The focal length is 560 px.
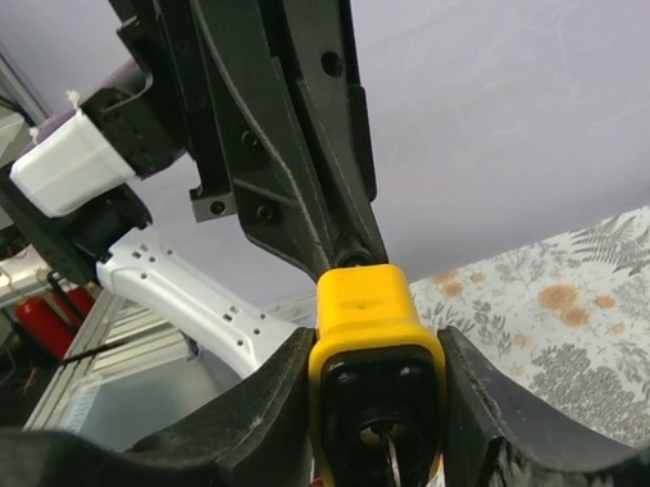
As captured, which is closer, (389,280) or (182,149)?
(389,280)

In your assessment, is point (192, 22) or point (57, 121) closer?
point (192, 22)

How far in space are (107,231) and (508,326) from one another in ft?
1.443

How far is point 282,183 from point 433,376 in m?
0.111

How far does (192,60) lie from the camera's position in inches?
8.17

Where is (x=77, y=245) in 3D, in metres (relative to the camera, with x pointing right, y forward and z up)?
(-0.218, 0.517, -0.002)

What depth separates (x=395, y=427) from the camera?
0.366 feet

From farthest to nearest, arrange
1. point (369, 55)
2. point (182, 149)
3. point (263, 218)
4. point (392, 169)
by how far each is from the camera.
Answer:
point (392, 169) → point (369, 55) → point (182, 149) → point (263, 218)

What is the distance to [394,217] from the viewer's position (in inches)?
31.35

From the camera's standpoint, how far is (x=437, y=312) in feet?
2.325

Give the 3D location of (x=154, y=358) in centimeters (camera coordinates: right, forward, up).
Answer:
(-26.8, 90.3, -18.3)

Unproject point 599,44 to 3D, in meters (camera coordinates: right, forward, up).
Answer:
(0.333, 0.651, 0.243)

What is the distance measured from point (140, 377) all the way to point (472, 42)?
67.6cm

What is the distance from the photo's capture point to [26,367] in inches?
110.02

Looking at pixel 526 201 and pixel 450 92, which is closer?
pixel 450 92

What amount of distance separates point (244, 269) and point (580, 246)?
1.566 ft

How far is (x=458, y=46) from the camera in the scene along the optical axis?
0.664 meters

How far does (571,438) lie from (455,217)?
2.428ft

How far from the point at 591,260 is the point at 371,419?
638 mm

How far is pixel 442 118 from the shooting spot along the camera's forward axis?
0.714 m

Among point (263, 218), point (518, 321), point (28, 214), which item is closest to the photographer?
point (263, 218)

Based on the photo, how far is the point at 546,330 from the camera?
23.71 inches

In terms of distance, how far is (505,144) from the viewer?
72.7 centimetres
